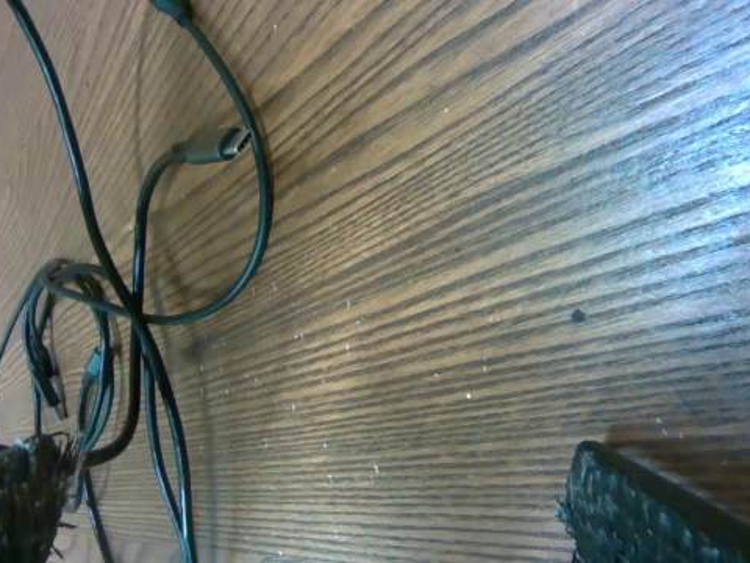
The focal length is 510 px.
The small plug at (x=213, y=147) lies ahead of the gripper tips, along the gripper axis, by 133 mm.
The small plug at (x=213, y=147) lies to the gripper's left.
